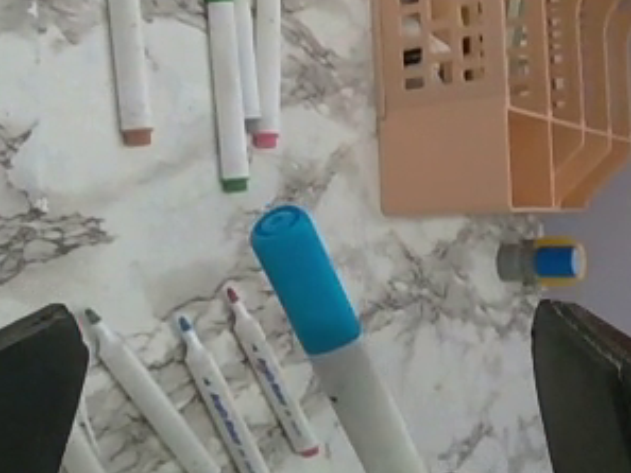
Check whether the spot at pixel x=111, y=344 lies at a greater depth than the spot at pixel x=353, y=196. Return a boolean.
false
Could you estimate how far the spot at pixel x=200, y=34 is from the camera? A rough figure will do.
40 cm
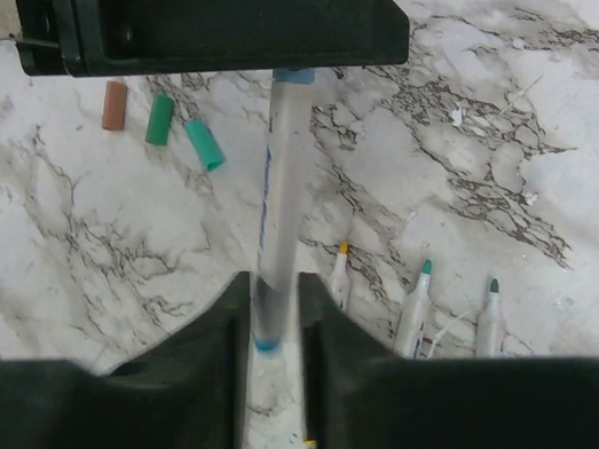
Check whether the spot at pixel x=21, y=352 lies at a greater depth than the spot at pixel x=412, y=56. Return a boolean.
true
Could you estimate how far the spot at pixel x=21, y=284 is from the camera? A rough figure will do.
31 cm
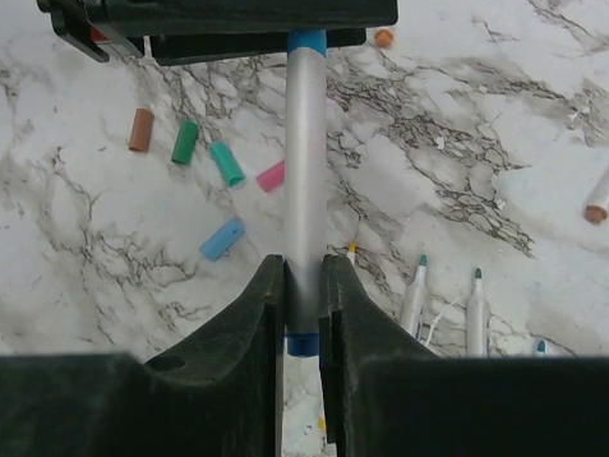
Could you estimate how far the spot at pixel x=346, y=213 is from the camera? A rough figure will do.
33 cm
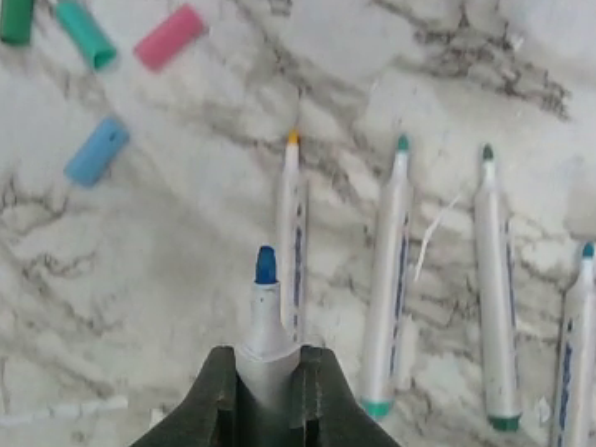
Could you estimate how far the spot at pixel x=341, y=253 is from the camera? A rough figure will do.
27 cm
